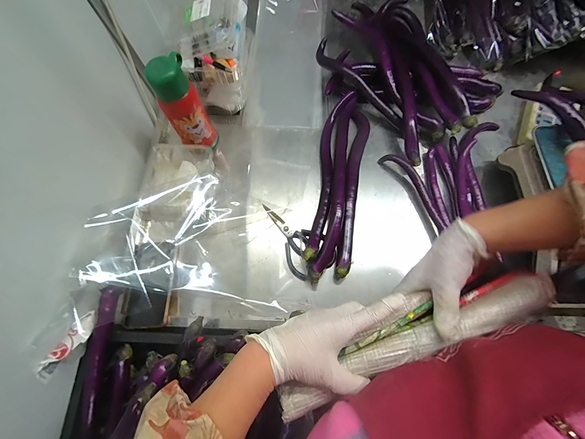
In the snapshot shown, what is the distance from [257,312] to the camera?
1.644 ft

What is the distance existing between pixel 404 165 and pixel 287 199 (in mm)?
267

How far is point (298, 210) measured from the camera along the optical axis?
22.57 inches

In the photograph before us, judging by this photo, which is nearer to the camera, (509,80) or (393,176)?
(393,176)

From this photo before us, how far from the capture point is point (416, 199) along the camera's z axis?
59.4 cm

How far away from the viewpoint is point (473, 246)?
282mm

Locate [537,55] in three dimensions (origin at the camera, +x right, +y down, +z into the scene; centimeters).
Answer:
(60.1, -40.2, 64.5)

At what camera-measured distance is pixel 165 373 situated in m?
0.401

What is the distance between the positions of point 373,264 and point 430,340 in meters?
0.274

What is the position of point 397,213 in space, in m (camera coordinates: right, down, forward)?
(0.232, -0.014, 0.577)

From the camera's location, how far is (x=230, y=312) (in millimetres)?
512

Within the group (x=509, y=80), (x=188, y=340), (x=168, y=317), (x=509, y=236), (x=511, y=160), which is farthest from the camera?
(x=509, y=80)

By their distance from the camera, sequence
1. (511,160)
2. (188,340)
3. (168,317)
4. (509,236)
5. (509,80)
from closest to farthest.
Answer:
(509,236) < (188,340) < (168,317) < (511,160) < (509,80)

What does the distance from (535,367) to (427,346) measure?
0.091 meters

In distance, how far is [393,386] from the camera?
0.229m

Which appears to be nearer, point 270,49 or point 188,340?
point 188,340

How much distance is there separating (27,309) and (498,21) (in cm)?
111.9

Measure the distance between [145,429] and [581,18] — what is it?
105.1 centimetres

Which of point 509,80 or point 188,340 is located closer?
point 188,340

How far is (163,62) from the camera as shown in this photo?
457 mm

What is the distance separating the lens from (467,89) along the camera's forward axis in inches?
25.91

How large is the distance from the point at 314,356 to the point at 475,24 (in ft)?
2.993

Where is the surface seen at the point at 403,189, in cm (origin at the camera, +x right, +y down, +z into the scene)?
(25.0, -6.9, 59.3)
